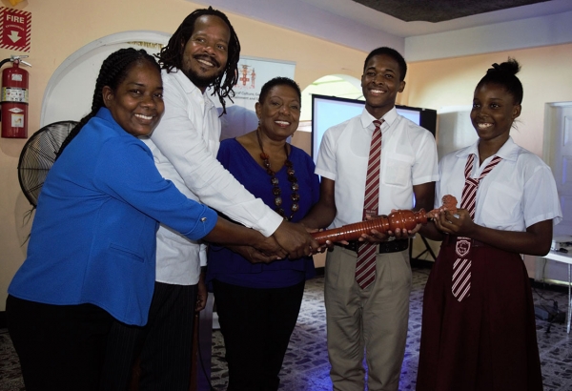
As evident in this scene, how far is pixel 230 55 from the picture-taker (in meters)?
2.36

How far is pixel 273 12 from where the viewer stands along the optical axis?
603cm

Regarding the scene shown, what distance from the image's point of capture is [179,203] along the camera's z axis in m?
1.58

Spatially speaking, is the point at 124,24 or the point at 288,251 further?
the point at 124,24

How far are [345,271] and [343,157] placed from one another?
54 cm

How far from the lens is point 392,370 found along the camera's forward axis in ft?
7.26

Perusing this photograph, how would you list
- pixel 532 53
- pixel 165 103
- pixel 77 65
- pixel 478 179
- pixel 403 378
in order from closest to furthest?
pixel 165 103, pixel 478 179, pixel 403 378, pixel 77 65, pixel 532 53

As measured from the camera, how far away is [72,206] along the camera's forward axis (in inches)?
55.8

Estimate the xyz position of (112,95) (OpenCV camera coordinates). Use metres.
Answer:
(-0.56, -0.32, 1.61)

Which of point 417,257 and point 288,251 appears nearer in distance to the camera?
point 288,251

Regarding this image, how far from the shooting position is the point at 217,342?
4270mm

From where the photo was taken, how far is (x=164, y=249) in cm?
187

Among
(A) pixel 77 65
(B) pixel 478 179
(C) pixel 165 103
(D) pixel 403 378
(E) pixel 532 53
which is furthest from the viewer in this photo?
(E) pixel 532 53

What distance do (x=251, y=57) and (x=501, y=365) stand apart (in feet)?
10.5

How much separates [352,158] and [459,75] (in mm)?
6077

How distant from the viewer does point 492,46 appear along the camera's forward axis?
718 cm

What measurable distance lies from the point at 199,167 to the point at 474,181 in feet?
4.06

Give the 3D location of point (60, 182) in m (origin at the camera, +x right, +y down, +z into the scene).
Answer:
(-0.64, -0.04, 1.43)

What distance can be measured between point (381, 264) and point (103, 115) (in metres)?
1.32

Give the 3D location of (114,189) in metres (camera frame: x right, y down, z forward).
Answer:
(-0.49, -0.02, 1.42)

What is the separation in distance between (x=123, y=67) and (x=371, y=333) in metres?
1.52

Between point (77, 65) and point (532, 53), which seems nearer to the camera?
point (77, 65)

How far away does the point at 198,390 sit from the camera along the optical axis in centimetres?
287
